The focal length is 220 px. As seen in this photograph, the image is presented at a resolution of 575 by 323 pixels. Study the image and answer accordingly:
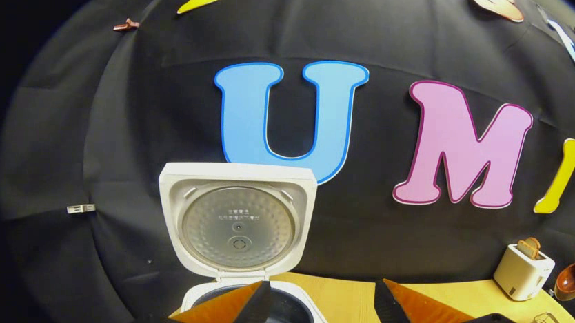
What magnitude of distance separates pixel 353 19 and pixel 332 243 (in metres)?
0.615

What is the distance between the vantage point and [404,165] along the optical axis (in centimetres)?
41.8

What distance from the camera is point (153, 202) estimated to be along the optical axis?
0.619m

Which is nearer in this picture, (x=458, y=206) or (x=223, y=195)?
(x=223, y=195)

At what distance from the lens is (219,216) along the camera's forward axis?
1.078 ft

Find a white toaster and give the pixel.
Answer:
(524, 271)

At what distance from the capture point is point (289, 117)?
45.9cm

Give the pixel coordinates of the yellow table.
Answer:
(353, 310)

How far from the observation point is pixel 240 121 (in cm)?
48.5

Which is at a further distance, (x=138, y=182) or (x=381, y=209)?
(x=138, y=182)

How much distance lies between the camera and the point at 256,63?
447 millimetres

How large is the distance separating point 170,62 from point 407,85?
0.601 meters

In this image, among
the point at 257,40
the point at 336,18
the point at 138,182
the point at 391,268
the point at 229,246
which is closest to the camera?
the point at 229,246

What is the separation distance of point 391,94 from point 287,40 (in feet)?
0.859

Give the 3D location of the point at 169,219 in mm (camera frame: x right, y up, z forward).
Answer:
(-186, -93, 297)

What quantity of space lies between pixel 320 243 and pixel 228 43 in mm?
615

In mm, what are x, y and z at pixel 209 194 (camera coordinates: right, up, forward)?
(-117, -52, 309)

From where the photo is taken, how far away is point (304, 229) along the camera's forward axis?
36.4 centimetres

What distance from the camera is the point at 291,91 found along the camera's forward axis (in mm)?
445

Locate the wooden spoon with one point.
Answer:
(573, 279)
